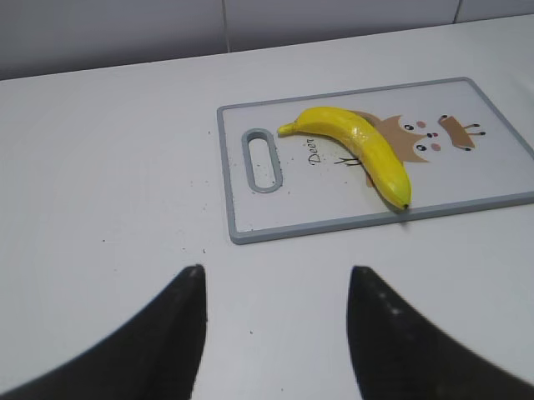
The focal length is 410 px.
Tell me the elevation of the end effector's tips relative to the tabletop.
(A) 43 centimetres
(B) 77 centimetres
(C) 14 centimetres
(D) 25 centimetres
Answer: D
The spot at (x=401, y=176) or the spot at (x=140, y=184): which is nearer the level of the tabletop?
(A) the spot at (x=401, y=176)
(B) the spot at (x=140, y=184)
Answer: B
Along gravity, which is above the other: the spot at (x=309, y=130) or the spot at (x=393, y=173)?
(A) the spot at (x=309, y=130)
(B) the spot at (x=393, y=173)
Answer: B
